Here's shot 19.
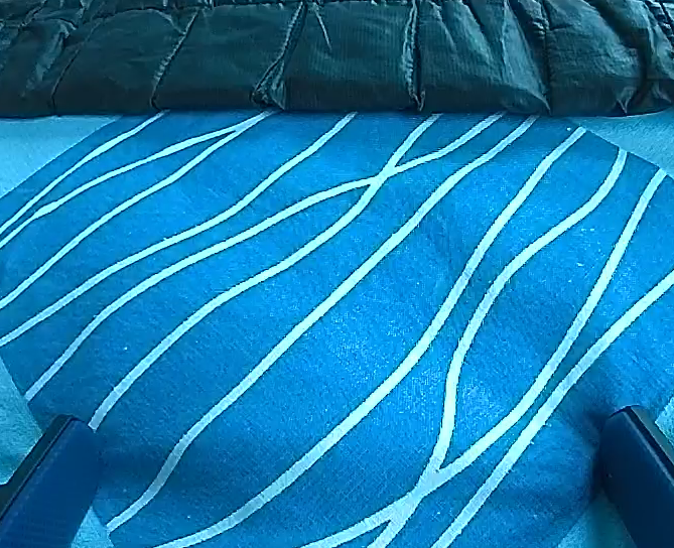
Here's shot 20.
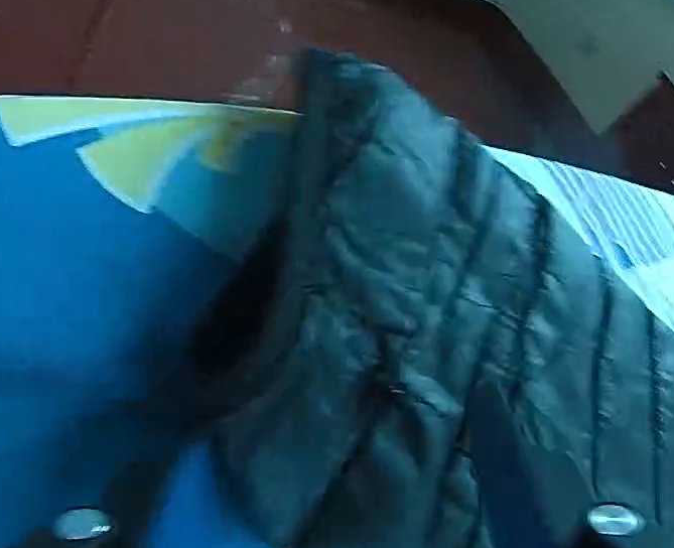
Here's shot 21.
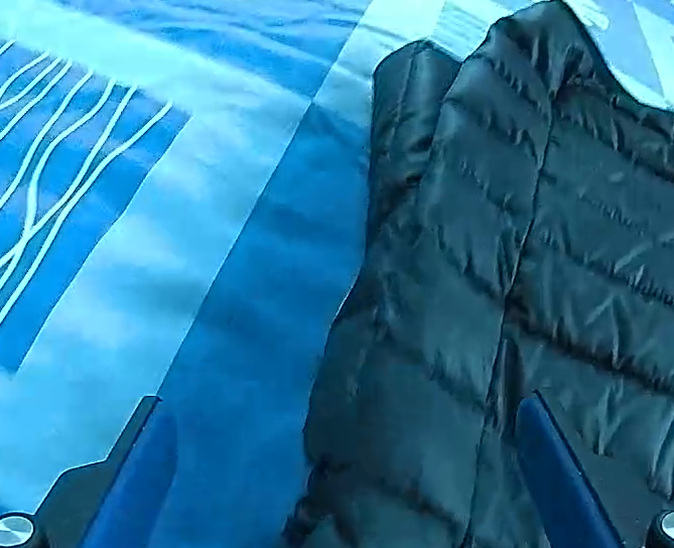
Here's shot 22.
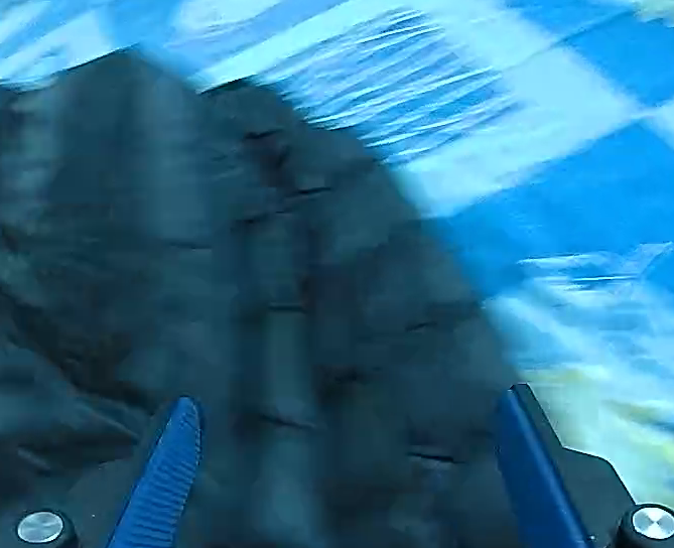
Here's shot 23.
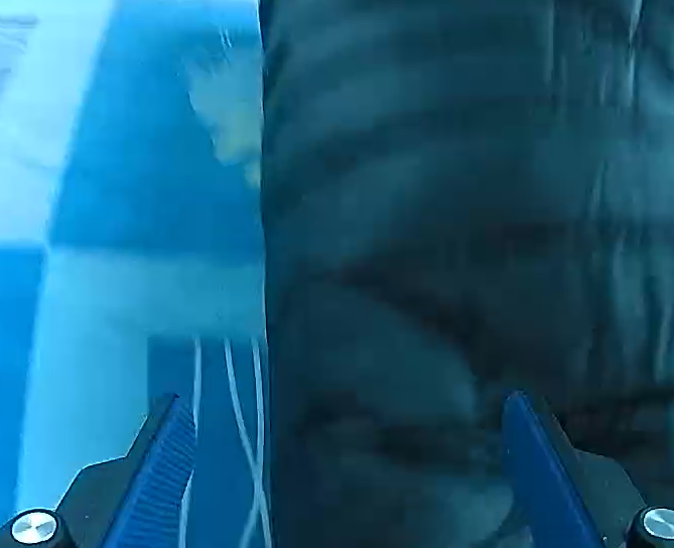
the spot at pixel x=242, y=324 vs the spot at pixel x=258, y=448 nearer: The spot at pixel x=258, y=448
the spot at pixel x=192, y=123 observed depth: 0.28 metres
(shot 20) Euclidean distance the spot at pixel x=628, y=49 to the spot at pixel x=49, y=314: 2.16 metres
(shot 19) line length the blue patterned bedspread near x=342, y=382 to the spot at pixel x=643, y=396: 0.06 metres
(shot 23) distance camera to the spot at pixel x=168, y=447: 0.10 metres
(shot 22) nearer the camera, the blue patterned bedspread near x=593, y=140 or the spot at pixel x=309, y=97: The blue patterned bedspread near x=593, y=140
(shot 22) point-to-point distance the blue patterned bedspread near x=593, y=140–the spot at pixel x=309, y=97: 0.16 metres
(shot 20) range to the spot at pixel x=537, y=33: 2.11 metres
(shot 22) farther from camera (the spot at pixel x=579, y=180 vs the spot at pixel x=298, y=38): The spot at pixel x=298, y=38
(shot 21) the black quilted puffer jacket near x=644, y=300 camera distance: 0.21 metres
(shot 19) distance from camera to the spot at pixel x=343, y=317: 0.12 metres
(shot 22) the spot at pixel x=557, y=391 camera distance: 0.21 metres
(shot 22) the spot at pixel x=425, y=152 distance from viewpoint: 0.30 metres
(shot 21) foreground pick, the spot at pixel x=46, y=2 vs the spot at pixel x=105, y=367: The spot at pixel x=105, y=367
